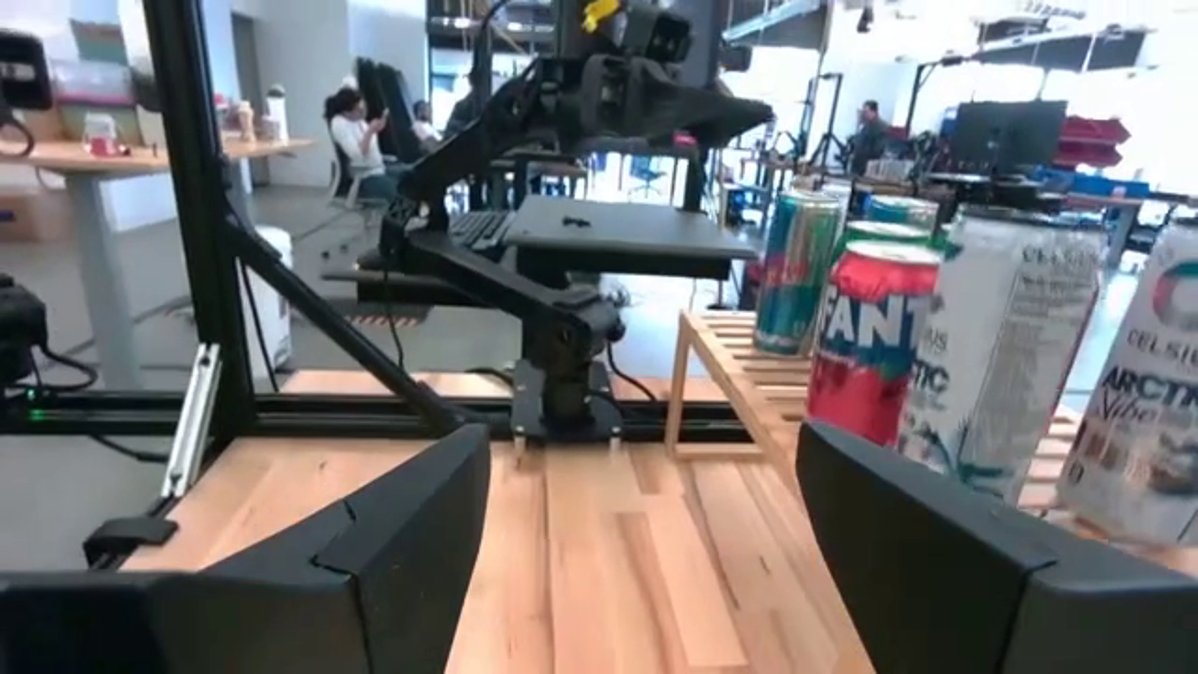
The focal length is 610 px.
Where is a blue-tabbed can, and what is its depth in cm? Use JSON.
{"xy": [800, 240], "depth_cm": 48.0}
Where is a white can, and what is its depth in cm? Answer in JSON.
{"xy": [1129, 478], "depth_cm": 29.2}
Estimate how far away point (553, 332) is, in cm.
65.5
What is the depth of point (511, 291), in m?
0.69
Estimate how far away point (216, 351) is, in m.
0.61
